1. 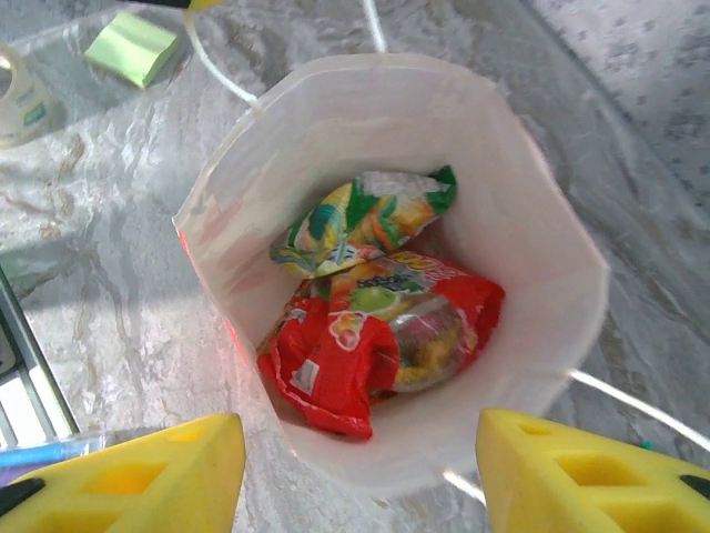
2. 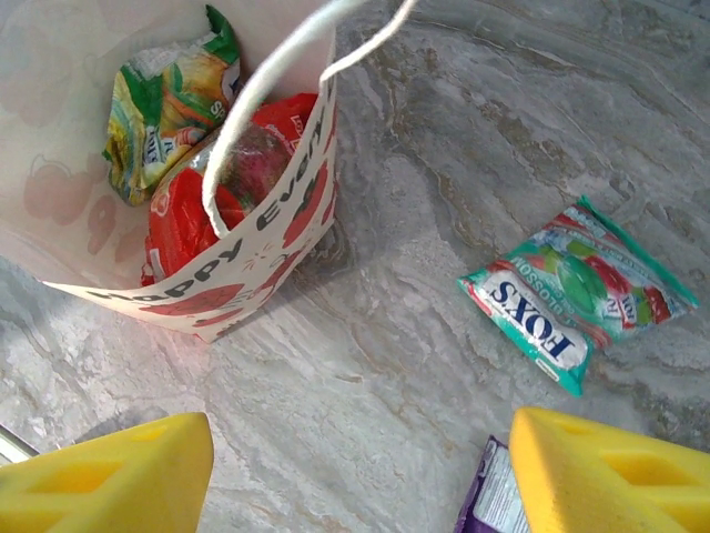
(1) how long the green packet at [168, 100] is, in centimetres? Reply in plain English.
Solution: Around 13.1 cm, longest side.
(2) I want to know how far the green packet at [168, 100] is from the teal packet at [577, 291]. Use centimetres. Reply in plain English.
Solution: Roughly 35.0 cm.
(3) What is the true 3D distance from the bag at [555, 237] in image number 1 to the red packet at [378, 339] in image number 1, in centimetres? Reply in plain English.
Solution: ~11.6 cm
